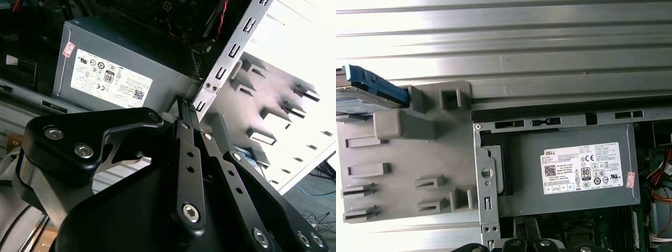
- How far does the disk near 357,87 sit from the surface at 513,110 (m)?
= 0.159
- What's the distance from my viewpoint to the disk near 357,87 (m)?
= 0.239
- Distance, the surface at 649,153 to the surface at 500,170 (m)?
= 0.268
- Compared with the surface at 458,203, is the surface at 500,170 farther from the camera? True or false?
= False.
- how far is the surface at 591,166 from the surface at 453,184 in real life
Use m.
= 0.230
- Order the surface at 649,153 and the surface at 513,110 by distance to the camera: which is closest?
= surface at 513,110
